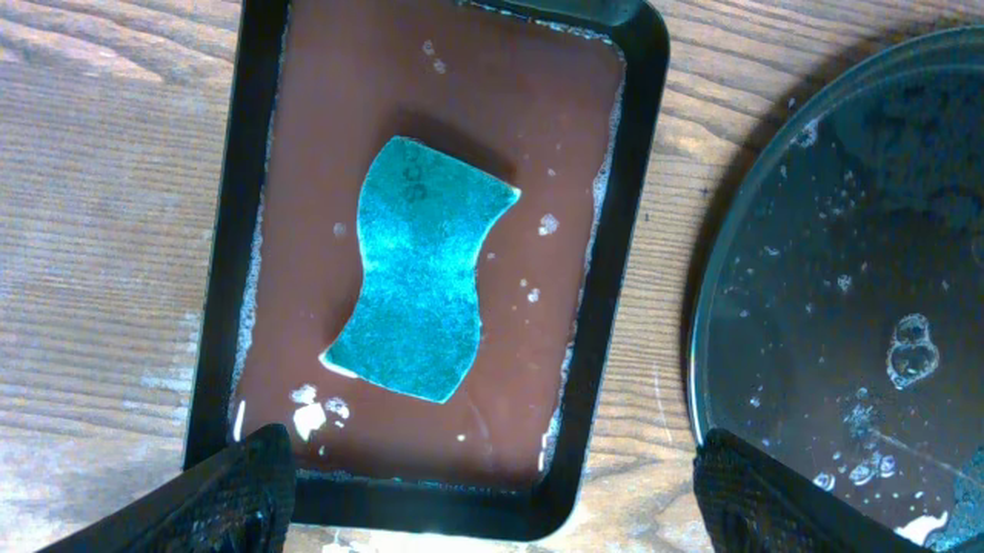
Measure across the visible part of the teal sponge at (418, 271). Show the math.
Physical size ≈ 11.7 cm
Edge pixels: (386, 388), (450, 157)
Apparent size = √((450 - 386)² + (388 - 157)²) = 240 px
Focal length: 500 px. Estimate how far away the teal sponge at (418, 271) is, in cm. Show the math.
Depth = focal length × physical size / apparent size = 500 × 11.7 / 240 = 24.4 cm
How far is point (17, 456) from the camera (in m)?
0.248
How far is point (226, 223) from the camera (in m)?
0.232
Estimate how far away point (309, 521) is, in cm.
25.6
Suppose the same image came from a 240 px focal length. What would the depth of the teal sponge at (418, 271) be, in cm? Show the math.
Depth = focal length × physical size / apparent size = 240 × 11.7 / 240 = 11.7 cm
